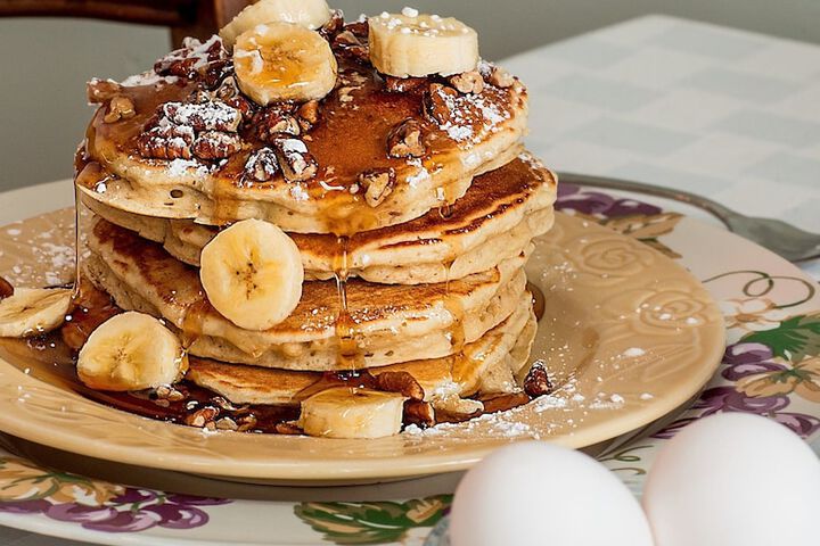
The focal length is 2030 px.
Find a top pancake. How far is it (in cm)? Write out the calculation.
Location: (327, 142)
Edges: (78, 166), (518, 139)
Size in the image = sqrt((518 - 78)**2 + (166 - 139)**2) = 441 px
Real size ~ 12.2 cm
Distance from the camera = focal length * real size / size in the image = 2030 * 12.2 / 441 = 56.2 cm
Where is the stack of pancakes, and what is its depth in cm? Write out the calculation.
Location: (343, 232)
Edges: (76, 178), (521, 266)
Size in the image = sqrt((521 - 76)**2 + (266 - 178)**2) = 454 px
Real size ~ 12.6 cm
Distance from the camera = focal length * real size / size in the image = 2030 * 12.6 / 454 = 56.3 cm
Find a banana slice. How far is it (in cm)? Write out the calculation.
Location: (252, 274)
Edges: (234, 224), (271, 325)
Size in the image = sqrt((271 - 234)**2 + (325 - 224)**2) = 108 px
Real size ~ 2.9 cm
Distance from the camera = focal length * real size / size in the image = 2030 * 2.9 / 108 = 54.5 cm
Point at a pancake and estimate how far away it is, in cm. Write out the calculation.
Location: (406, 243)
Edges: (95, 213), (549, 223)
Size in the image = sqrt((549 - 95)**2 + (223 - 213)**2) = 454 px
Real size ~ 12.7 cm
Distance from the camera = focal length * real size / size in the image = 2030 * 12.7 / 454 = 56.8 cm
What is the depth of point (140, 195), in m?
0.56
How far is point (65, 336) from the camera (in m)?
0.60
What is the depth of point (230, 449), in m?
0.51
